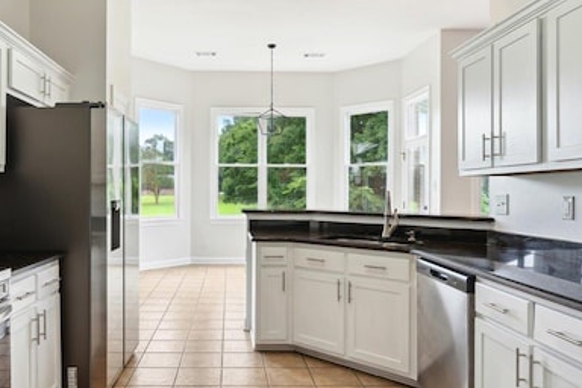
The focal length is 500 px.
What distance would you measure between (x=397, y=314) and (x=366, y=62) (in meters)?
5.23

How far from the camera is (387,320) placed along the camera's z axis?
3.22m

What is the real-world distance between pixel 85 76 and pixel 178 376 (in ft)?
7.56

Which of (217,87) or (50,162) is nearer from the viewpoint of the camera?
(50,162)

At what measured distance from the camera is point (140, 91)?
7.08m

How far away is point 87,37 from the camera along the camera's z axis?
3.65 m

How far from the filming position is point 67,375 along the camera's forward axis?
276 centimetres

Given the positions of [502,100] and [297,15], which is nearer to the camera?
[502,100]

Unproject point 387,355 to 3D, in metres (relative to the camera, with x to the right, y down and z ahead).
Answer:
(0.59, 1.01, 3.23)

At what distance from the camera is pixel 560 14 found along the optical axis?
7.67 feet

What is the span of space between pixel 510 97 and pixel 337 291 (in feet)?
5.25

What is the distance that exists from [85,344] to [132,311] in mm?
726

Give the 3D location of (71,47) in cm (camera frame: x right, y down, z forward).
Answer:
(-168, -112, 364)

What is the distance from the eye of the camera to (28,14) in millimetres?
3591

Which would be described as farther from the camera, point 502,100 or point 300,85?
point 300,85

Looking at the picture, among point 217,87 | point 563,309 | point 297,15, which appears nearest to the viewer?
point 563,309

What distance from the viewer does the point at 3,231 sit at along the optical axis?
8.92 feet

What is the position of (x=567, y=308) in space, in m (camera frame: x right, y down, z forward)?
(0.91, 0.38, 1.78)

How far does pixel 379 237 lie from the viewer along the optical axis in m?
3.70

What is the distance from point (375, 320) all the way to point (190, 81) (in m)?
5.66

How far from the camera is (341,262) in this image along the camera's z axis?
3430 millimetres

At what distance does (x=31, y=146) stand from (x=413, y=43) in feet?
17.3

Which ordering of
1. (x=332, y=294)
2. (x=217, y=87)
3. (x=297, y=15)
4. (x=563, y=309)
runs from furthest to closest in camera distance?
(x=217, y=87), (x=297, y=15), (x=332, y=294), (x=563, y=309)
